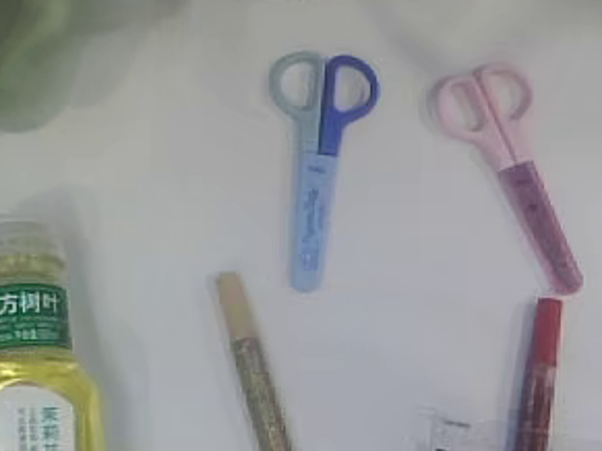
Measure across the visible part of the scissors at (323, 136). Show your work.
Real size ≈ 10.7 cm
Edges: (323, 58), (323, 265)
Size in pixels = 265 − 58 = 207 px
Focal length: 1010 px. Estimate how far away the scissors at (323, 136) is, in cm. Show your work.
Depth = focal length × real size ÷ size in pixels = 1010 × 10.7 ÷ 207 = 52.2 cm
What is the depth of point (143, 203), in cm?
48.6
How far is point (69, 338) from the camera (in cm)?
43.6
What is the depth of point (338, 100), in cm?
50.6
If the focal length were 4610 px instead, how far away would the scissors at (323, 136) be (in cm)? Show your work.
Depth = focal length × real size ÷ size in pixels = 4610 × 10.7 ÷ 207 = 238.3 cm
